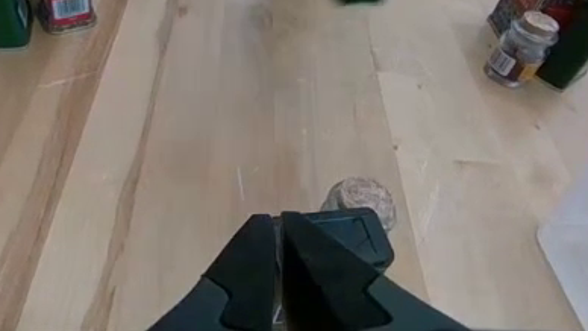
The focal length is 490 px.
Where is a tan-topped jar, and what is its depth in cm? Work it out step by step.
Pixel: (356, 195)
Endpoints: (330, 189), (395, 209)
Apparent size = sqrt((395 - 330)**2 + (209 - 189)**2) = 68 px
Real size ~ 3.7 cm
Distance from the camera = focal length * real size / apparent size = 490 * 3.7 / 68 = 26.7 cm
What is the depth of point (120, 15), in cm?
45.8
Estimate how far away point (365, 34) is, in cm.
48.1
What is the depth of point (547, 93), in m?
0.450
